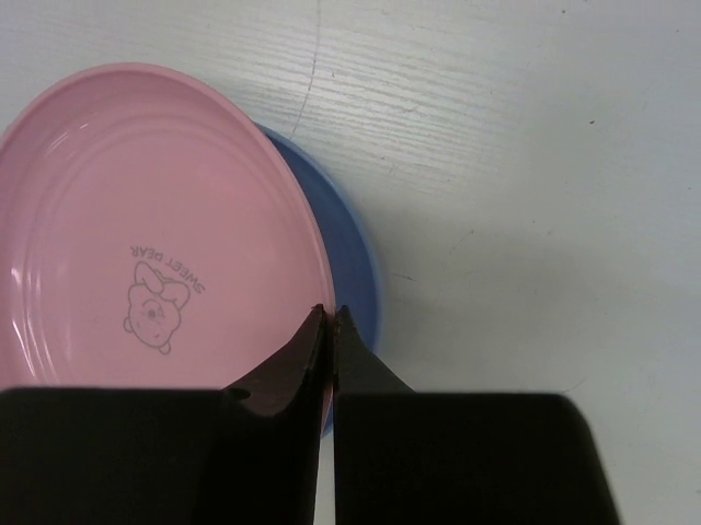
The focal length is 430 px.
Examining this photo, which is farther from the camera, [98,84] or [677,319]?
[677,319]

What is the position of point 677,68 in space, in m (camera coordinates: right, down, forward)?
(0.156, -0.096, 0.203)

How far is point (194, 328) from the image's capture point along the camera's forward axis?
0.569 ft

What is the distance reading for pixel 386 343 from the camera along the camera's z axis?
24.6 centimetres

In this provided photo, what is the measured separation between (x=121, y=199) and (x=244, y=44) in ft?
0.35

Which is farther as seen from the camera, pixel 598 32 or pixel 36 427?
pixel 598 32

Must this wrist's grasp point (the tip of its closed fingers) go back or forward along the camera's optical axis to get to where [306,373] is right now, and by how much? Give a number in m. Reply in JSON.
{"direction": "back", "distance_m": 0.061}

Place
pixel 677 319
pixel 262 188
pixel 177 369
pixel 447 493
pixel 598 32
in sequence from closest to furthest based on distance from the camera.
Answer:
pixel 447 493 < pixel 262 188 < pixel 177 369 < pixel 598 32 < pixel 677 319

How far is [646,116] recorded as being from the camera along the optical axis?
0.682ft

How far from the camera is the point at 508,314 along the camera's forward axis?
23.5 cm

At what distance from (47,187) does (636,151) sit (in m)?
0.28

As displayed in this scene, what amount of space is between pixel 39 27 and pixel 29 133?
103 mm

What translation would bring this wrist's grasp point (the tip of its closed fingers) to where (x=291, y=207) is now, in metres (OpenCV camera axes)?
(-0.014, -0.038, 0.001)

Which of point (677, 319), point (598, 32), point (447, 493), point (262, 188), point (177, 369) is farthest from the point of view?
point (677, 319)

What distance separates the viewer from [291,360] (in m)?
0.10

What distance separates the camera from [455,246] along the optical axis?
0.757 ft

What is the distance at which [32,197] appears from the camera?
18.5 cm

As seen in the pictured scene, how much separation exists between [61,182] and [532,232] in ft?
0.73

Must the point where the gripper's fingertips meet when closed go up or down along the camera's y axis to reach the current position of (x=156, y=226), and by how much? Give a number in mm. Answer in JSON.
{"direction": "up", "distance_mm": 33}

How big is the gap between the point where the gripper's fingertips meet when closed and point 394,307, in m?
0.10

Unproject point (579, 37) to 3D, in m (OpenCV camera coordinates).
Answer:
(0.110, -0.112, 0.204)

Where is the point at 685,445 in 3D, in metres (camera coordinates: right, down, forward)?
(0.189, 0.100, 0.240)

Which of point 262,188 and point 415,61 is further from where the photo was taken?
point 415,61

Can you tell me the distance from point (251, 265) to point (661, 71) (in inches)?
8.37

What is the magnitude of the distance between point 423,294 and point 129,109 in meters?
0.16

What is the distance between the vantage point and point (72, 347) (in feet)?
0.62

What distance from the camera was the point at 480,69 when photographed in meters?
0.21
